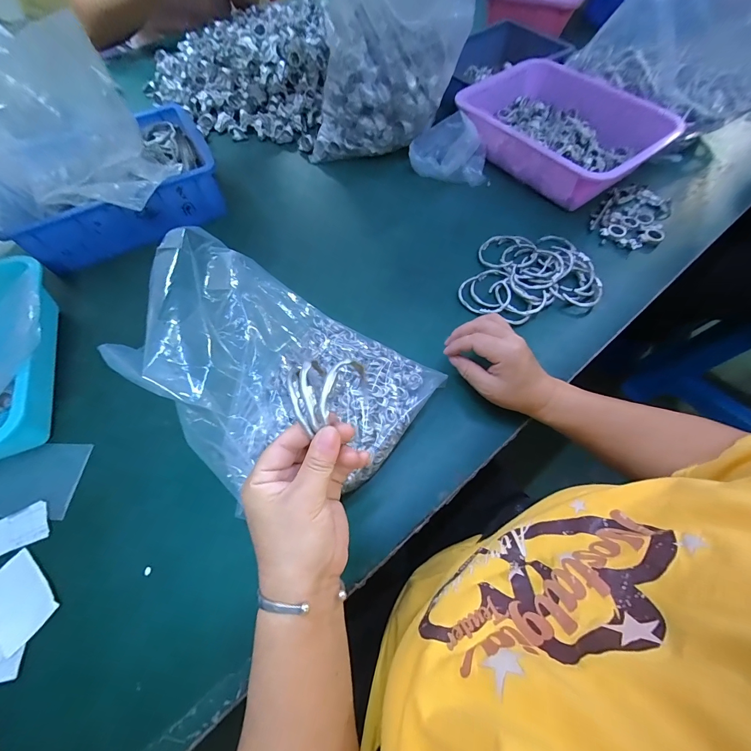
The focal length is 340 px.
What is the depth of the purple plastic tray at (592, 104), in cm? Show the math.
Edges: (460, 91), (636, 169)
Actual span: about 32.2 cm
Span in pixels = sqrt((636 - 460)^2 + (169 - 91)^2) = 193 px
Depth = focal length * actual span / span in pixels = 340 * 32.2 / 193 = 56.7 cm
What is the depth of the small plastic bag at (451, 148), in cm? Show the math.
Edges: (408, 151), (485, 152)
Actual span: about 12.9 cm
Span in pixels = sqrt((485 - 408)^2 + (152 - 151)^2) = 77 px
Depth = focal length * actual span / span in pixels = 340 * 12.9 / 77 = 57.0 cm
